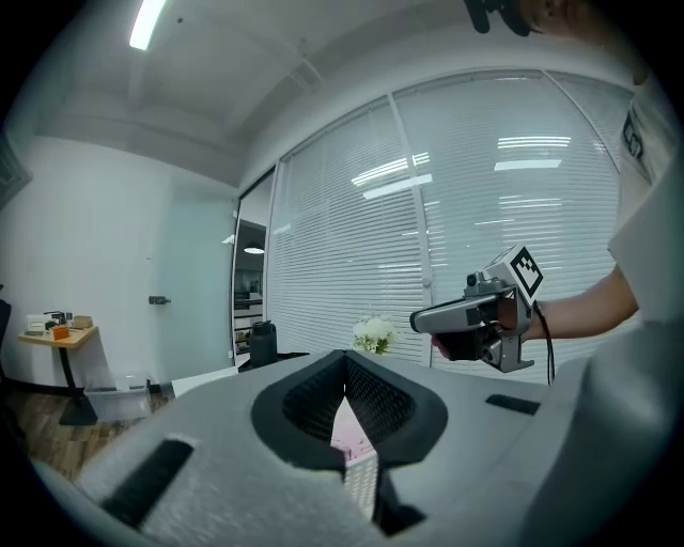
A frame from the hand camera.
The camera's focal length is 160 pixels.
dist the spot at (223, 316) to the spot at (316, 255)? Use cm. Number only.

155.5

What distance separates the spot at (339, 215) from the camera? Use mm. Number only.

861

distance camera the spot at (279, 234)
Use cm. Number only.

116.3

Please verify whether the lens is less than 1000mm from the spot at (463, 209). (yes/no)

Yes

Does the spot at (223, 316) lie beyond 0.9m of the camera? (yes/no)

Yes

